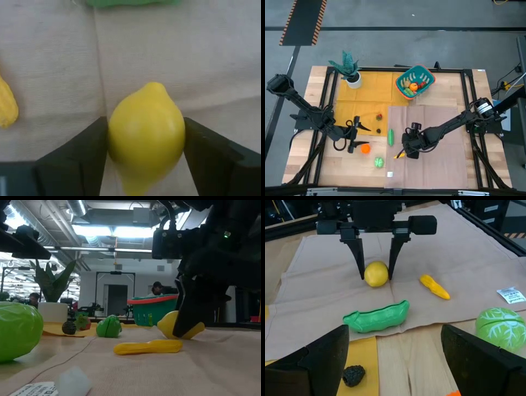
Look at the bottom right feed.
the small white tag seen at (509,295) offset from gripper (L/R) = Right 178 mm.
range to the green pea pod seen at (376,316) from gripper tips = 136 mm.
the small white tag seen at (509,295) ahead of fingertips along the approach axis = 150 mm.
